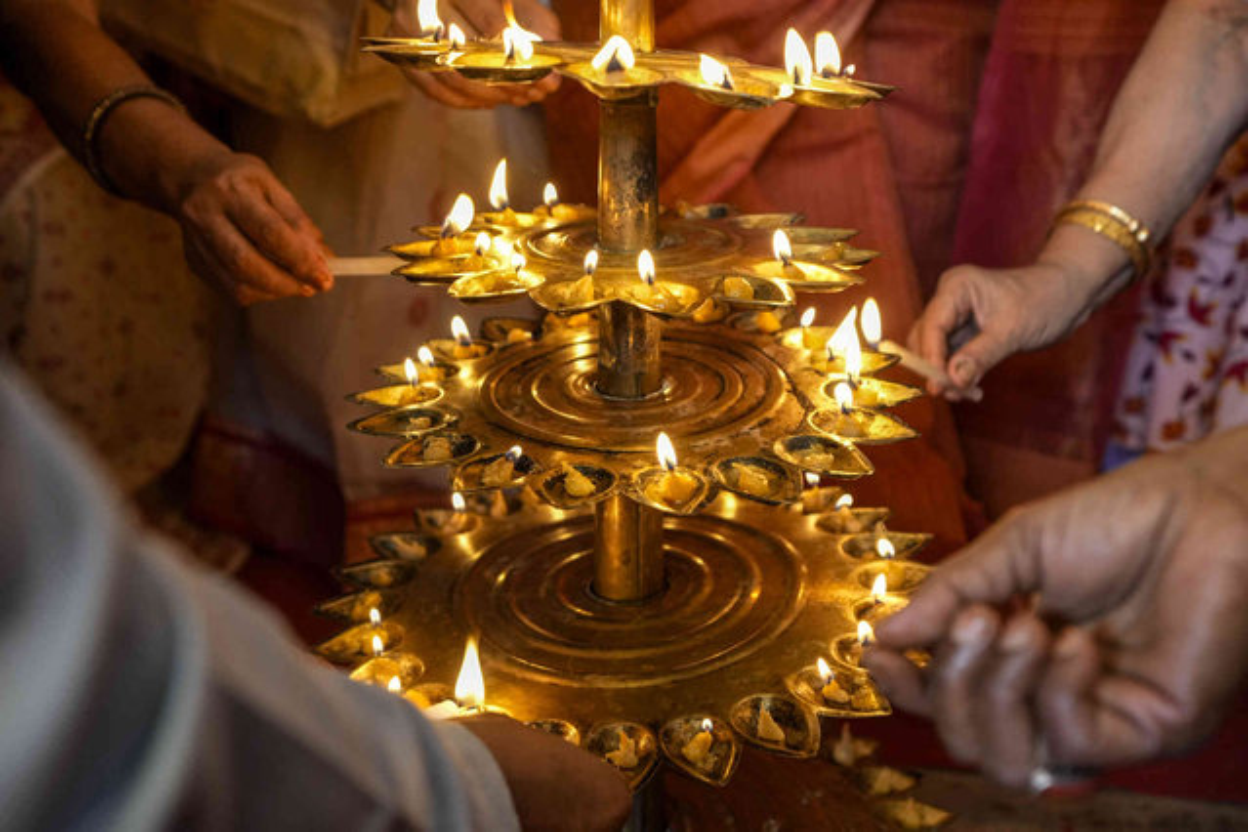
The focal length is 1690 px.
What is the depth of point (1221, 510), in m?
0.688
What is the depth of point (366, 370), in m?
1.288
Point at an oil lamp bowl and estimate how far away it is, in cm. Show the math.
Position in the image: (846, 686)
Opposite edges: (786, 682), (891, 706)
Size in pixels = √((891 − 786)² + (706 − 682)²) = 108 px
Real size ≈ 5.2 cm
Distance = focal length × real size / size in pixels = 1690 × 5.2 / 108 = 81.4 cm
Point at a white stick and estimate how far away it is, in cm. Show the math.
Position in the image: (926, 368)
Opposite edges: (879, 342), (983, 397)
Size in pixels = √((983 − 879)² + (397 − 342)²) = 118 px
Real size ≈ 6.3 cm
Distance = focal length × real size / size in pixels = 1690 × 6.3 / 118 = 90.2 cm
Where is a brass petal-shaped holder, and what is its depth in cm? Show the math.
Position in the image: (778, 725)
Opposite edges: (733, 707), (817, 739)
Size in pixels = √((817 − 733)² + (739 − 707)²) = 90 px
Real size ≈ 4.3 cm
Distance = focal length × real size / size in pixels = 1690 × 4.3 / 90 = 80.7 cm
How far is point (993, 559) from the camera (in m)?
0.704
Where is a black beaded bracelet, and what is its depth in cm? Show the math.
Position in the image: (102, 118)
Opposite edges: (86, 170), (147, 84)
Size in pixels = √((147 − 86)² + (170 − 84)²) = 105 px
Real size ≈ 6.5 cm
Distance = focal length × real size / size in pixels = 1690 × 6.5 / 105 = 104.6 cm
